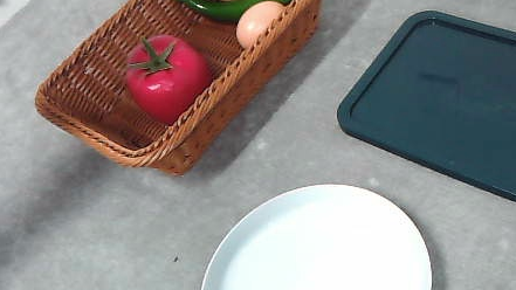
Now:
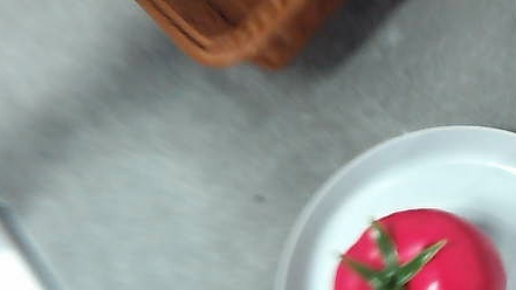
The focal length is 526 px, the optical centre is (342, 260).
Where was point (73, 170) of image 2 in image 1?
[13, 268]
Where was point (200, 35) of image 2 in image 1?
[126, 150]
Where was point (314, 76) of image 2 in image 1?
[209, 175]
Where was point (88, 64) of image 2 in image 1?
[23, 191]
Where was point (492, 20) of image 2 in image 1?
[322, 129]
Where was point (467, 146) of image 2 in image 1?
[317, 199]
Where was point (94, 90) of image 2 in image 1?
[29, 208]
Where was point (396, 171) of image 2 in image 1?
[274, 222]
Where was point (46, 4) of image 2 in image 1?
out of view
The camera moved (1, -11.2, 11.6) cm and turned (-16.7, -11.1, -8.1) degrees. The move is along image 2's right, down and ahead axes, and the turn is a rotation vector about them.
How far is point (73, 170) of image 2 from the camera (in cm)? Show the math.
Match in image 1: (13, 268)
Lens distortion: small
Without the rotation = (13, 268) rotated by (16.7, 11.1, 8.1) degrees = (142, 79)
Shift in y = 79 - 170 = -91 px
Pixels from centre = 79 - 260 = -181 px
Depth = (focal length * move down - pixels from centre * move ahead) / shift = (526 * (-11.2) - (-181) * 11.6) / (-91) = (-5891.2 - (-2099.6)) / (-91) = -3791.6 / (-91) = 41.7 cm
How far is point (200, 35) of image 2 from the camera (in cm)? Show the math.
Match in image 1: (126, 150)
Lens distortion: small
Without the rotation = (126, 150) rotated by (16.7, 11.1, 8.1) degrees = (250, -39)
Shift in y = -39 - 35 = -74 px
Pixels from centre = -39 - 260 = -299 px
Depth = (focal length * move down - pixels from centre * move ahead) / shift = (526 * (-11.2) - (-299) * 11.6) / (-74) = (-5891.2 - (-3468.4)) / (-74) = -2422.8 / (-74) = 32.7 cm
